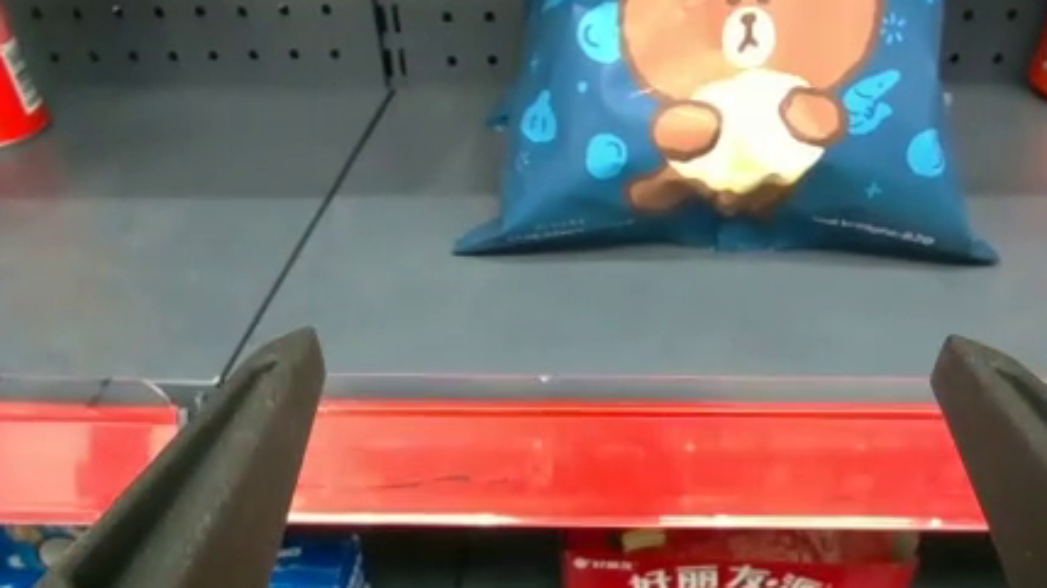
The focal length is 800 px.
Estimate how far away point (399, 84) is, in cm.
49.7
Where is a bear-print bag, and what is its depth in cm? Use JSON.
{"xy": [723, 103], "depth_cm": 29.7}
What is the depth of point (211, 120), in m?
0.45
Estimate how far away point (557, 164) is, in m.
0.30
